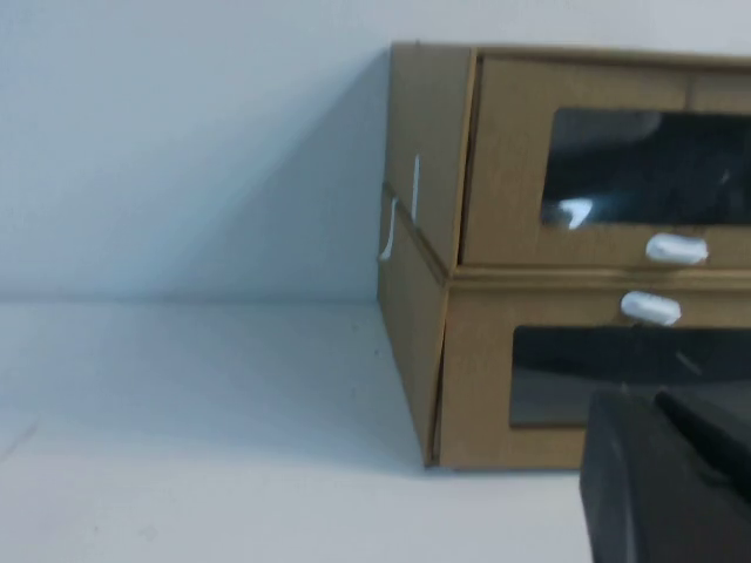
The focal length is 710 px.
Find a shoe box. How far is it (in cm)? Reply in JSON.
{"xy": [587, 164], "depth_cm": 41.7}
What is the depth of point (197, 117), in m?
0.665
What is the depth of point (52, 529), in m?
0.405
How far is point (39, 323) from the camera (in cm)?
67.4
